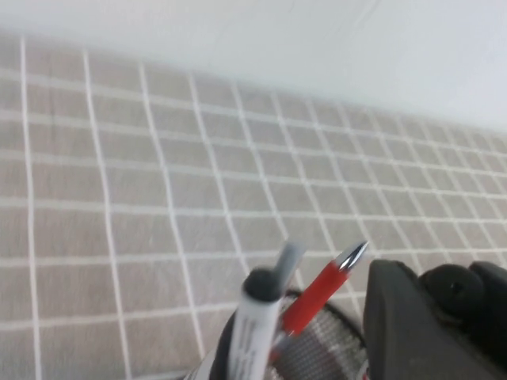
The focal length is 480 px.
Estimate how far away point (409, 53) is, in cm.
53.9
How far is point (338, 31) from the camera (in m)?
0.48
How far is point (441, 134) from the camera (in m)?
0.63
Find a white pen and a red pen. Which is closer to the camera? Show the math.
White pen: pixel (252, 333), depth ≈ 18.6 cm
Red pen: pixel (321, 287), depth ≈ 23.0 cm
Depths: 18.6 < 23.0
Closer: white pen
